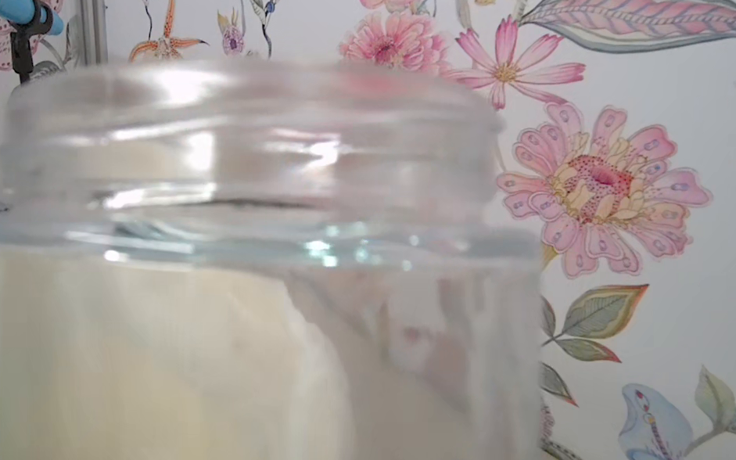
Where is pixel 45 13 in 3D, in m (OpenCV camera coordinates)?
(-0.403, -0.255, 0.579)

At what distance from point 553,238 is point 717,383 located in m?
0.170

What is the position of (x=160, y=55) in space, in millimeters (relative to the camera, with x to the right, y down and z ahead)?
(-317, -250, 746)

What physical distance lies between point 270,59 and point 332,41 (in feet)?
0.309

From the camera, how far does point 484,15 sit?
1.735 ft

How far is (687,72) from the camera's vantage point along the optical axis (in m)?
0.479

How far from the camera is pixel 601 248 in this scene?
55.4 centimetres

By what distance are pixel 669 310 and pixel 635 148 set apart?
14.0 cm

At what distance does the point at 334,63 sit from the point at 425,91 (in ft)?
0.385

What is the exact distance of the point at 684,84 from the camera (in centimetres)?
48.3

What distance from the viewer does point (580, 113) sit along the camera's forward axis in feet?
1.714

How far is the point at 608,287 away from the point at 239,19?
49.7 centimetres

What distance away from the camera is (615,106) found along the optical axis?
50.8cm

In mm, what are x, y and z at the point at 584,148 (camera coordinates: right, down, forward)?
(182, -68, 531)

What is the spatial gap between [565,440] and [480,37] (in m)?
0.410

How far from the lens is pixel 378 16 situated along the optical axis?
57.4cm

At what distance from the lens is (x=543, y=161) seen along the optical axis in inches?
21.69

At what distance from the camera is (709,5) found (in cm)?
46.0
